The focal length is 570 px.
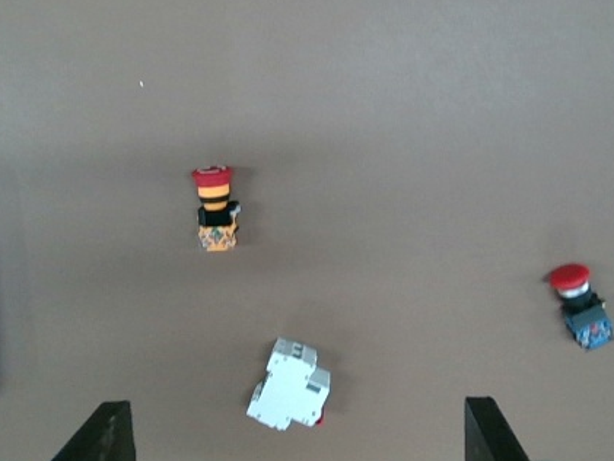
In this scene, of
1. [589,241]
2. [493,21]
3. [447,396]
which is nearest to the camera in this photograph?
[493,21]

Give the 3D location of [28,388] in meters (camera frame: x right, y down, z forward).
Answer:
(-0.297, 0.169, 0.623)

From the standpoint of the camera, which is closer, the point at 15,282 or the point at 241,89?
the point at 241,89

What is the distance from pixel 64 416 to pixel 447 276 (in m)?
0.43

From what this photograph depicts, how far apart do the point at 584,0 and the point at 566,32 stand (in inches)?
1.25

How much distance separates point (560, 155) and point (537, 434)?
294 mm

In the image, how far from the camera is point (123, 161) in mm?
559

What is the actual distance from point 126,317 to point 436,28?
422mm

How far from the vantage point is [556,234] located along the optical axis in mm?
542

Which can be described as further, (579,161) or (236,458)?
(236,458)

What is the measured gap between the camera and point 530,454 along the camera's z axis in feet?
1.96

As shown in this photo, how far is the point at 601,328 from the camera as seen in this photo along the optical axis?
531 millimetres

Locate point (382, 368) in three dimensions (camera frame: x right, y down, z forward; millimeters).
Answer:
(79, 142, 588)

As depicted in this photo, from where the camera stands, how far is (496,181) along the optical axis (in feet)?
1.76

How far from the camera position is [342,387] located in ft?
1.96

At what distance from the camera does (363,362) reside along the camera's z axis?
58.8 centimetres

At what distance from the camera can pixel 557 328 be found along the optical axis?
0.56m

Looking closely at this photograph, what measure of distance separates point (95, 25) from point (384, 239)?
1.127 ft

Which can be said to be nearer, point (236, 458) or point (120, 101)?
point (120, 101)

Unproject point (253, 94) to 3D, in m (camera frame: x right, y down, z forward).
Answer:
(-0.051, -0.130, 0.535)

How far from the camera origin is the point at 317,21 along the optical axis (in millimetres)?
515

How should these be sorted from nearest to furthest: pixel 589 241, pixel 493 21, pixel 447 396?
pixel 493 21
pixel 589 241
pixel 447 396

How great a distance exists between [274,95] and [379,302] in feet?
0.75
